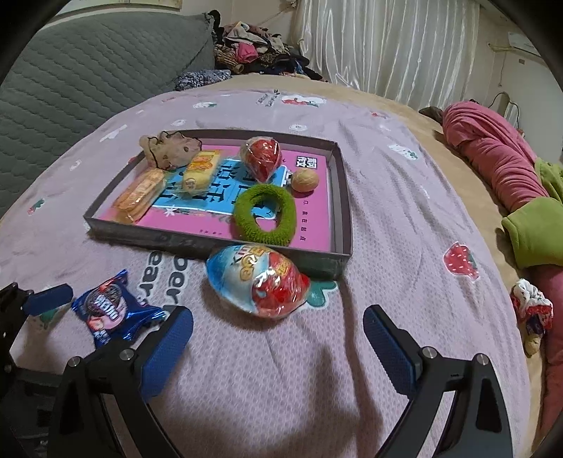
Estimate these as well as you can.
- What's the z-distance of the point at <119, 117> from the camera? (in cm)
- ~45.7 centimeters
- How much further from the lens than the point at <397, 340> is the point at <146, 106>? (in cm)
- ~43.9 centimeters
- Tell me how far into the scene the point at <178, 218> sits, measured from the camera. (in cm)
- ~22.3 centimeters
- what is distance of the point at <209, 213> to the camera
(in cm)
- ~23.1 centimeters
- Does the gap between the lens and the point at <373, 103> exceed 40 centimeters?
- yes
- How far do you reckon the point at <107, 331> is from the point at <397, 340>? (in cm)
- ~18.4 centimeters
